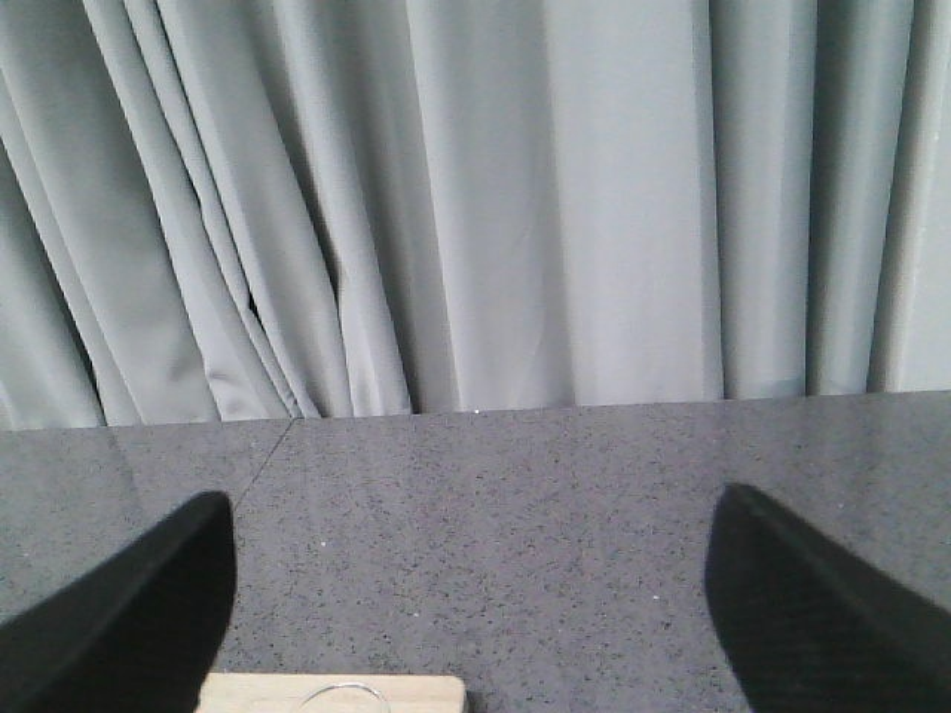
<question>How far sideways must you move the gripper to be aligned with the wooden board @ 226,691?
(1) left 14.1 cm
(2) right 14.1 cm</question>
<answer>1</answer>
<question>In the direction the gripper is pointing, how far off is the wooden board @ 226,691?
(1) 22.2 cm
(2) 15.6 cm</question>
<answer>1</answer>
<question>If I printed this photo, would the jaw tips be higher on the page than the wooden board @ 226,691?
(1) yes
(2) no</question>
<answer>1</answer>
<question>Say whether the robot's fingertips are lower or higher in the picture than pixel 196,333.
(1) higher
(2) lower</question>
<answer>2</answer>
